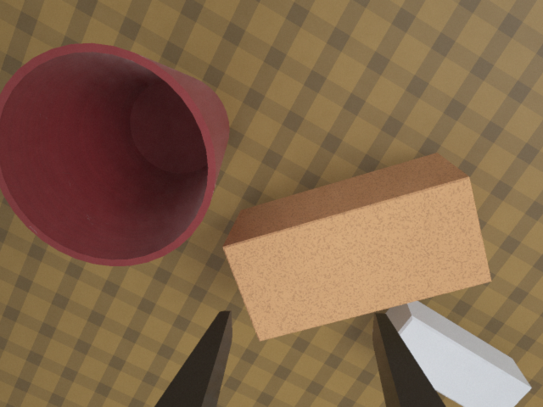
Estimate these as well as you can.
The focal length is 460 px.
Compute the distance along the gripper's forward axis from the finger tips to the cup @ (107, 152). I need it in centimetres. 15
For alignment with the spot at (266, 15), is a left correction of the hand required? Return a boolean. True
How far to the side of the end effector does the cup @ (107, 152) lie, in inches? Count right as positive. -4
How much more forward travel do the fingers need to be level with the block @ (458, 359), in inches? 5
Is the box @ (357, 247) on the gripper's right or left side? right
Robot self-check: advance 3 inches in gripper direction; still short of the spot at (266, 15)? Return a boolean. True
